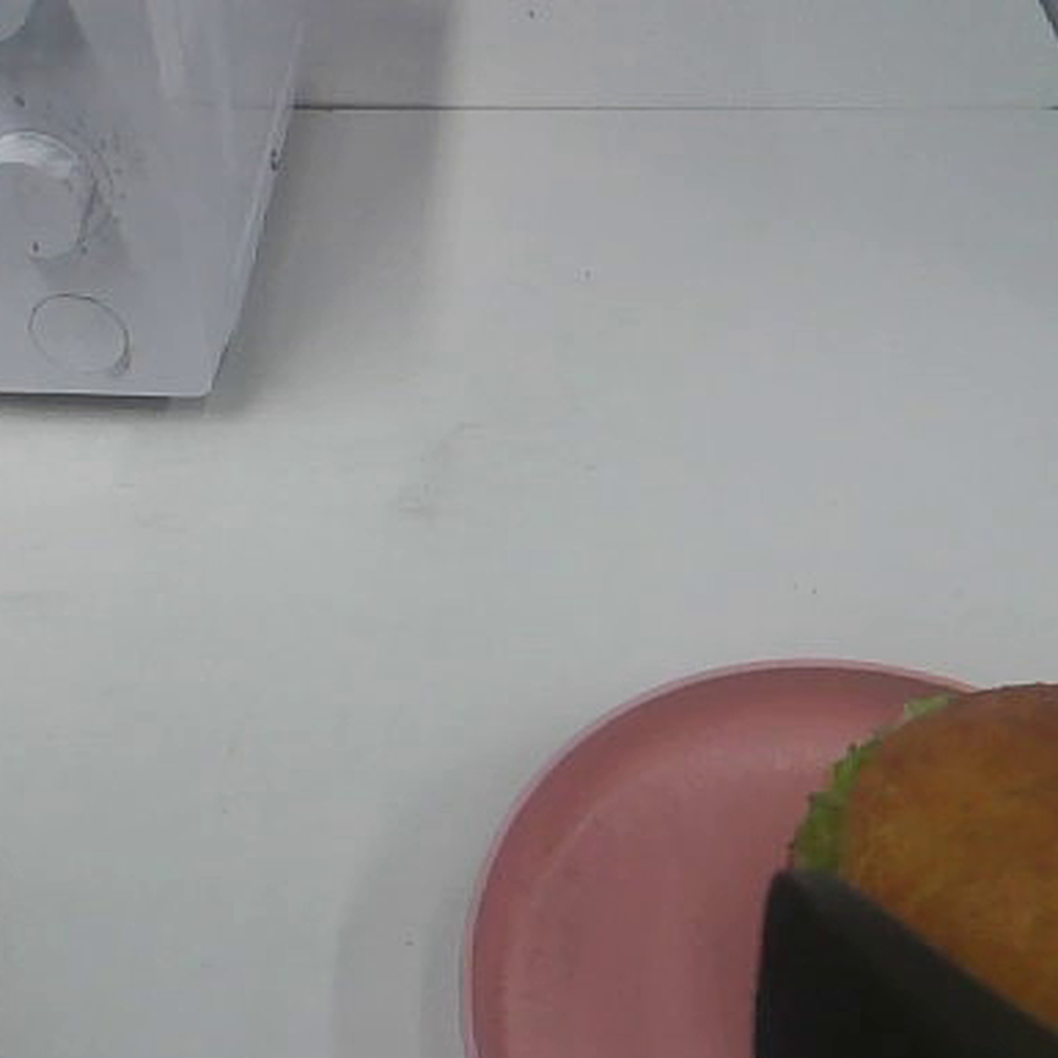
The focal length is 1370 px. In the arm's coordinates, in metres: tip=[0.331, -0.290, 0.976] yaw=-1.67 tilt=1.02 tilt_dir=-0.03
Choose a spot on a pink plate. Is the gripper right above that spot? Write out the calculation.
Pink plate: at (638, 963)
Going straight down, the gripper lands: below the picture
Gap right in the picture: about 0.052 m
Gap up in the picture: about 0.101 m
Picture right, in the arm's axes = (cos(yaw), sin(yaw)) = (cos(-1.67), sin(-1.67)) = (-0.099, -0.995)
Picture up, in the arm's axes = (-sin(yaw), cos(yaw)) = (0.995, -0.099)
Move = gap right * picture right + gap up * picture up = 0.052 * (-0.099, -0.995) + 0.101 * (0.995, -0.099) = (0.095, -0.062) m
Target = tip + move = (0.331, -0.290) + (0.095, -0.062) = (0.426, -0.352) m
Distance to move = sqrt(0.095^2 + (-0.062)^2) = 0.113 m
Lined up (within 0.02 m)? 0.113 >= 0.02, so no
